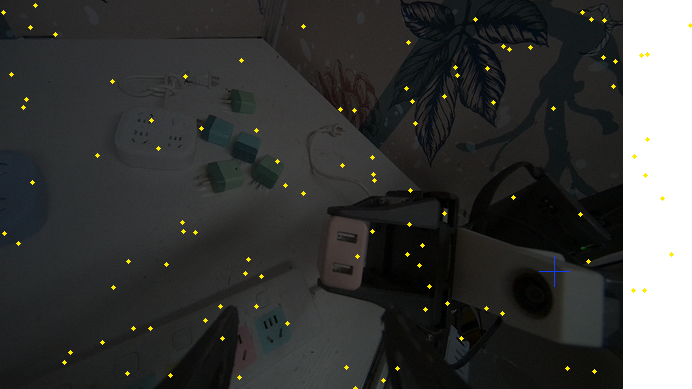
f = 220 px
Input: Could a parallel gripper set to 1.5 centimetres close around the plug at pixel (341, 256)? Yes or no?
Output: No
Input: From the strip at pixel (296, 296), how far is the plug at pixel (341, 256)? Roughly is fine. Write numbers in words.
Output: Seventeen centimetres
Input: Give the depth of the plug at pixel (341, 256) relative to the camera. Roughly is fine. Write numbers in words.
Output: Thirteen centimetres
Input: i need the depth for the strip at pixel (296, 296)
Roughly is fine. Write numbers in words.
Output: Twenty-eight centimetres
